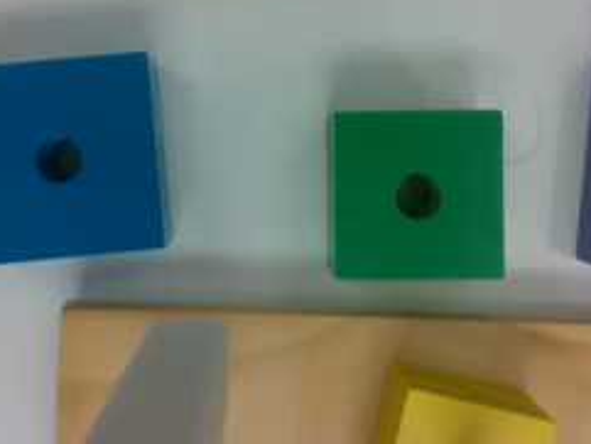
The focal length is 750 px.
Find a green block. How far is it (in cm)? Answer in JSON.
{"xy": [415, 175], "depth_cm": 28.3}
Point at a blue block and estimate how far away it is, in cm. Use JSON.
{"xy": [62, 143], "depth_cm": 28.4}
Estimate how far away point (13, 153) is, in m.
0.27
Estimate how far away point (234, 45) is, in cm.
29.5
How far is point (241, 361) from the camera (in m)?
0.28
